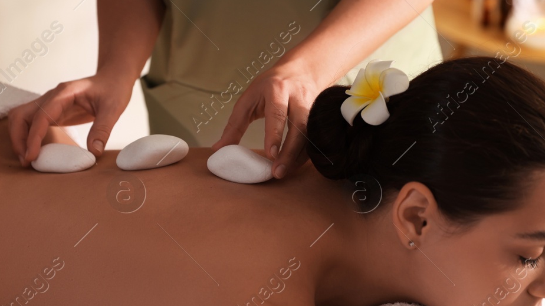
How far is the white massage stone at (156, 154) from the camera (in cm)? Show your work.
Edges: (116, 157), (188, 146)
Actual size ≈ 9.6 cm
Size in pixels = √((188 - 116)² + (157 - 146)²) = 73 px
Focal length ≈ 800 px
Depth = focal length × actual size / size in pixels = 800 × 9.6 / 73 = 105.2 cm
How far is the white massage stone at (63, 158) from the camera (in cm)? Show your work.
Edges: (32, 161), (95, 161)
Actual size ≈ 8.6 cm
Size in pixels = 95 - 32 = 63 px
Depth = focal length × actual size / size in pixels = 800 × 8.6 / 63 = 109.2 cm
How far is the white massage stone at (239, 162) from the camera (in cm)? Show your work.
Edges: (209, 156), (272, 177)
Actual size ≈ 8.3 cm
Size in pixels = √((272 - 209)² + (177 - 156)²) = 66 px
Depth = focal length × actual size / size in pixels = 800 × 8.3 / 66 = 100.6 cm
